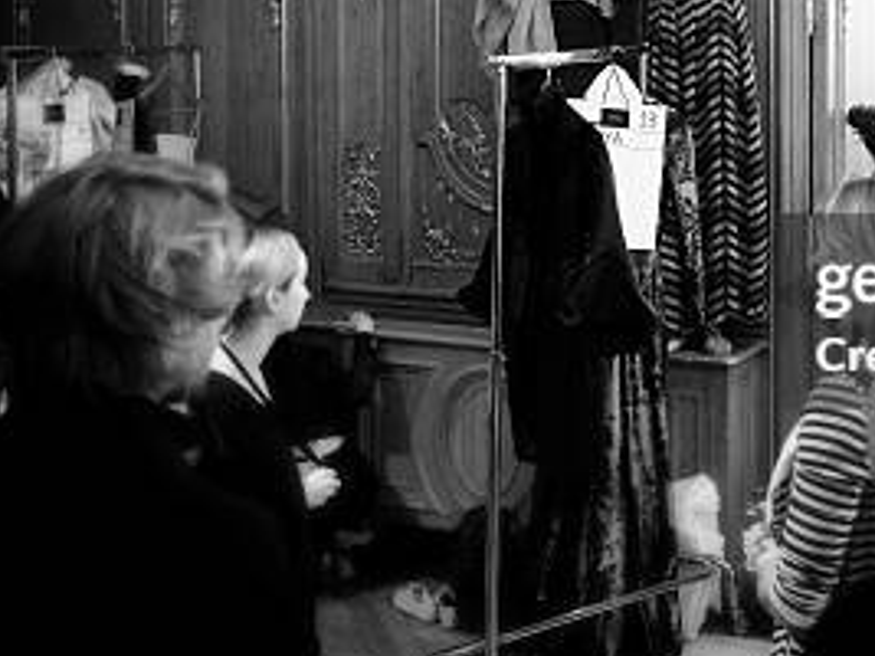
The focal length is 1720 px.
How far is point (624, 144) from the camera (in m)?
3.369
